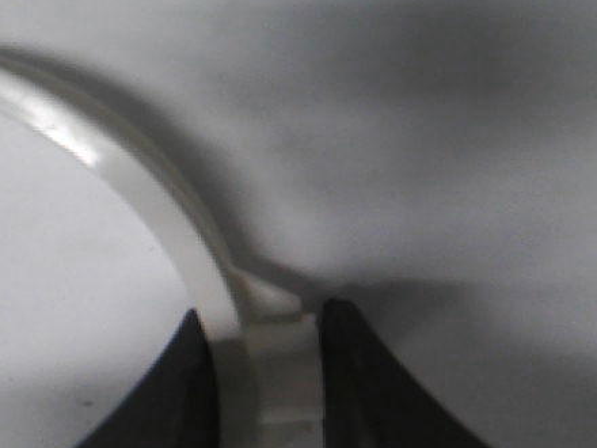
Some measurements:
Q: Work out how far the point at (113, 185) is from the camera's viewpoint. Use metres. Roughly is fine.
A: About 0.10 m
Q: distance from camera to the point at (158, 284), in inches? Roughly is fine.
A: About 5 in
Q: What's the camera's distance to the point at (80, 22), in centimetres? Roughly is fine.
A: About 11 cm
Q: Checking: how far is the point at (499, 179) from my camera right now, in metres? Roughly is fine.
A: About 0.12 m
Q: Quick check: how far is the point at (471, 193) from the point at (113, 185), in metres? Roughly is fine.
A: About 0.06 m
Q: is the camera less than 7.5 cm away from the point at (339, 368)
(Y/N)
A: N
